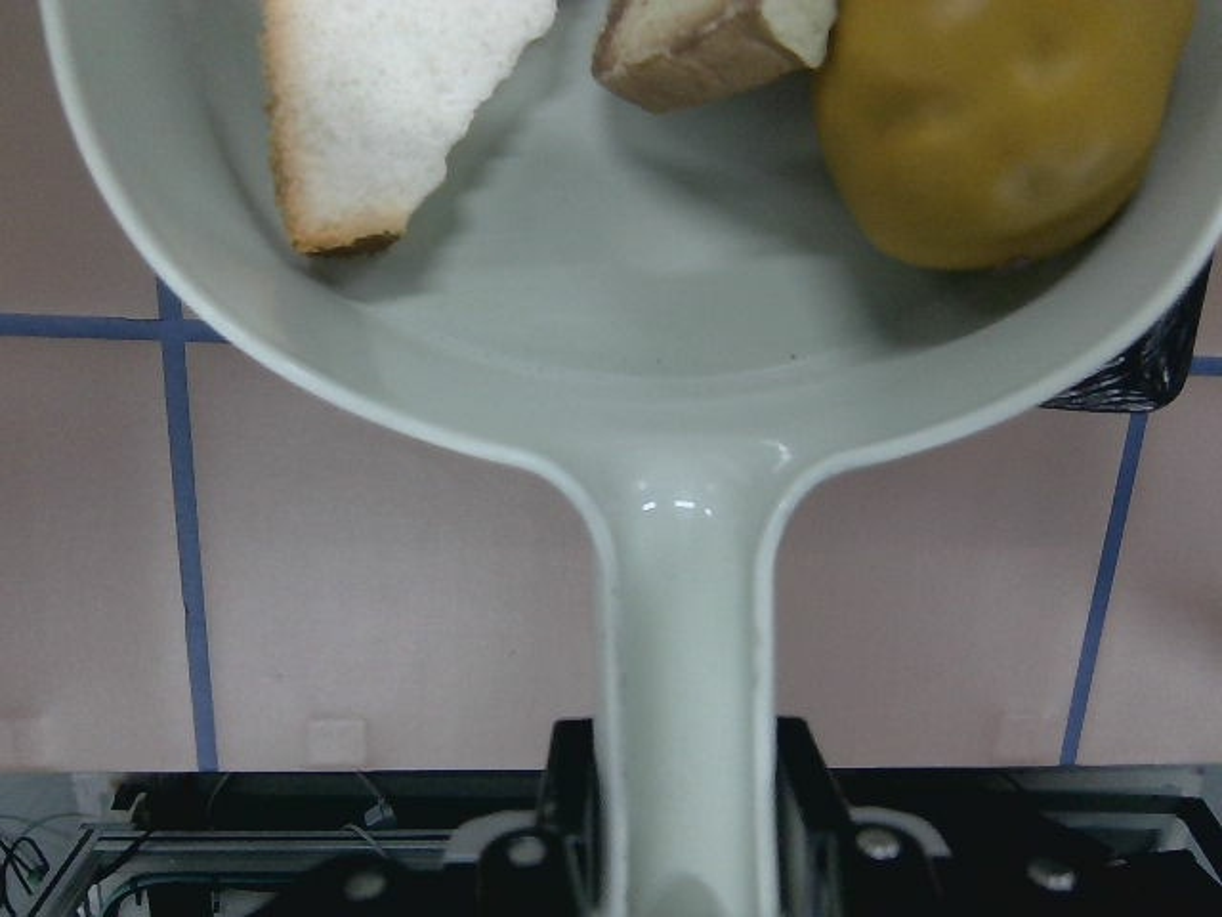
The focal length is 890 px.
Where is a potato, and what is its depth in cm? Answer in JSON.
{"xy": [991, 136], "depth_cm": 14.8}
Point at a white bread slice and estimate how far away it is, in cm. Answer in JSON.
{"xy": [384, 107], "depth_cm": 17.5}
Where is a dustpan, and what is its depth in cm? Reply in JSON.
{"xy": [629, 381], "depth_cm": 18.4}
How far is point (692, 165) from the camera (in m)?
0.193
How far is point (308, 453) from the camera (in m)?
0.422
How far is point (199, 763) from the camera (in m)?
0.457
